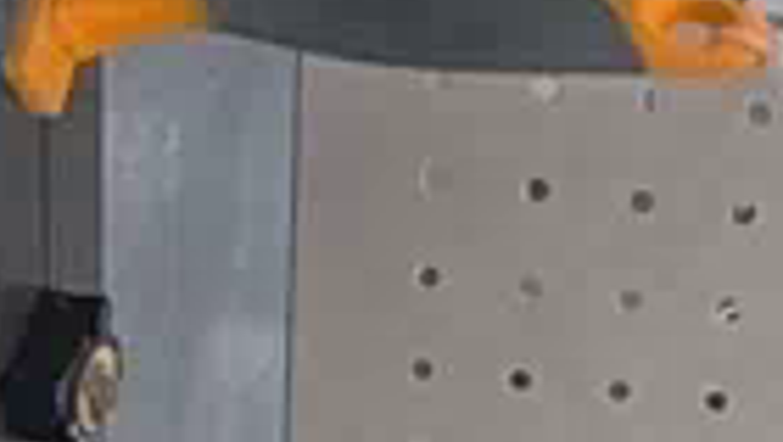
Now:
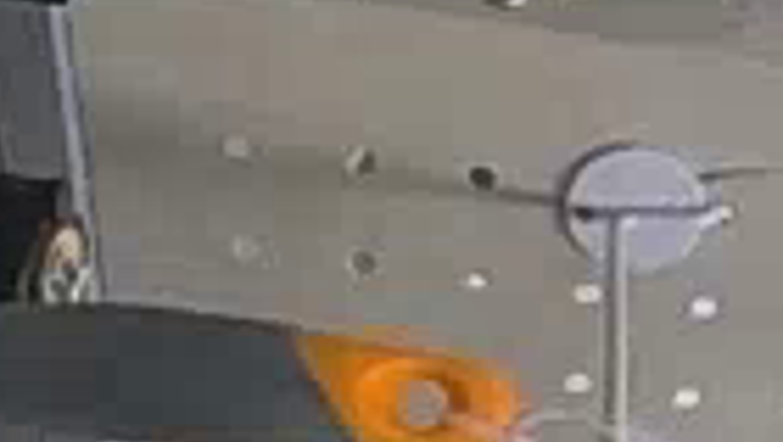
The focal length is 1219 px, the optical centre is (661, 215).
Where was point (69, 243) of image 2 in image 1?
[106, 361]
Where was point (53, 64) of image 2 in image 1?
[99, 197]
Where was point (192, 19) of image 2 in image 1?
out of view
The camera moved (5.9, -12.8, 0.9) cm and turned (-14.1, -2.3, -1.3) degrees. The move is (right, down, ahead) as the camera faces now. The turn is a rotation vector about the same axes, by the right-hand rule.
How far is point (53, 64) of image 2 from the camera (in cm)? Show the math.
Match in image 1: (99, 197)
Lens distortion: small
Corrected for the turn = (99, 197) rotated by (14.1, 2.3, 1.3) degrees = (143, -120)
Shift in y = -120 − 64 = -184 px
Pixels from centre = -120 − 215 = -335 px
Depth = (focal length × move down − pixels from centre × move ahead) / shift = (1219 × (-12.8) − (-335) × 0.9) / (-184) = (-15603.2 − (-301.5)) / (-184) = -15301.7 / (-184) = 83.2 cm
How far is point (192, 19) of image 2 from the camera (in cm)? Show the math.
Match in image 1: out of view, so can't triangulate
Depth by eye ≈ 27.3 cm
